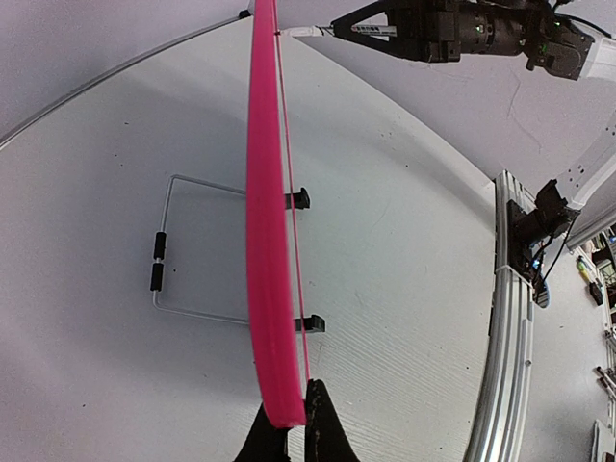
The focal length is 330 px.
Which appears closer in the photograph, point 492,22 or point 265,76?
point 265,76

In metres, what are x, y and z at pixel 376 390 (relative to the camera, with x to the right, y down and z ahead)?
(0.085, 0.182, 0.324)

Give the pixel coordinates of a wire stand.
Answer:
(160, 244)

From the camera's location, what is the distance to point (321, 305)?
35.5 centimetres

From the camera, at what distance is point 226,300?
12.47 inches

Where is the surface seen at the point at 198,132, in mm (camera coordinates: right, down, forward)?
(-136, -125, 416)

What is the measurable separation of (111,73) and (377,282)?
0.51m

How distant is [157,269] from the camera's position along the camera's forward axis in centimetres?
29.3

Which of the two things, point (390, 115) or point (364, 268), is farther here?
point (390, 115)

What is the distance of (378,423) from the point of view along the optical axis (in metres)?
0.30

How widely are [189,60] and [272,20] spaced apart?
497 millimetres

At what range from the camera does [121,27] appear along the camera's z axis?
1.310ft

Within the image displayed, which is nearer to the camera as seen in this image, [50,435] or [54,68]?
[50,435]

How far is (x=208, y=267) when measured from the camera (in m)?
0.33

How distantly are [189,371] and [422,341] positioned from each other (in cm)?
28.0

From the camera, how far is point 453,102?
63.9cm

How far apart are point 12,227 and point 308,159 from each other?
39.3 cm

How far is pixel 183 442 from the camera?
23.1 cm
